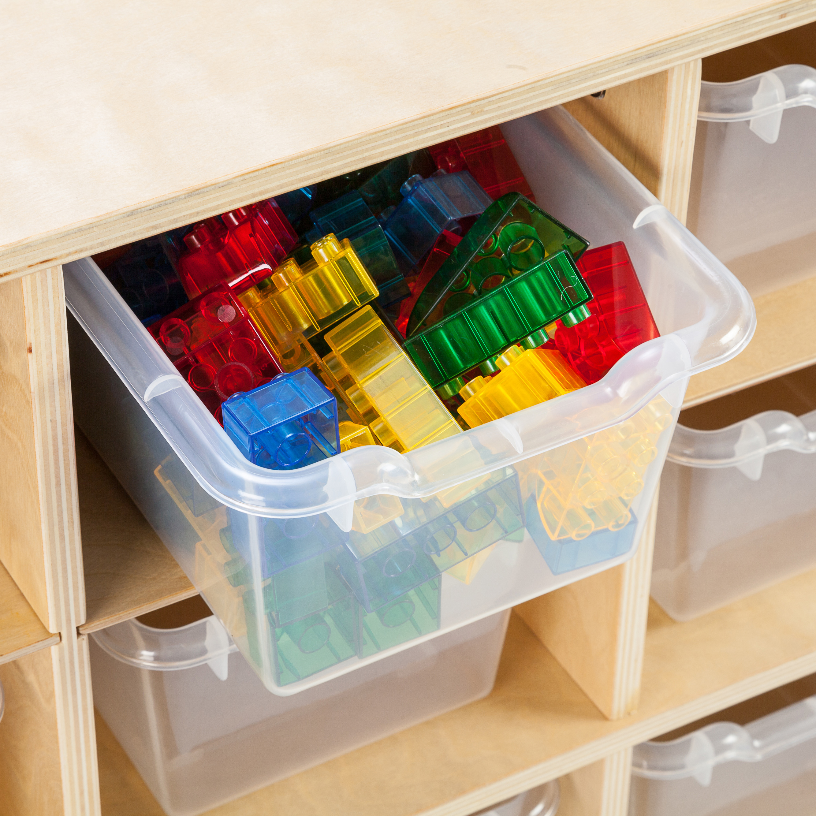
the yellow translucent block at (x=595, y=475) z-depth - 63.1 cm.
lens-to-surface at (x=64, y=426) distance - 59.7 cm.
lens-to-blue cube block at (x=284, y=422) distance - 58.3 cm.
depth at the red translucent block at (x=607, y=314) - 66.3 cm.
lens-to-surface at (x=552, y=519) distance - 64.5 cm.
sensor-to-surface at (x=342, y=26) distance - 62.8 cm.
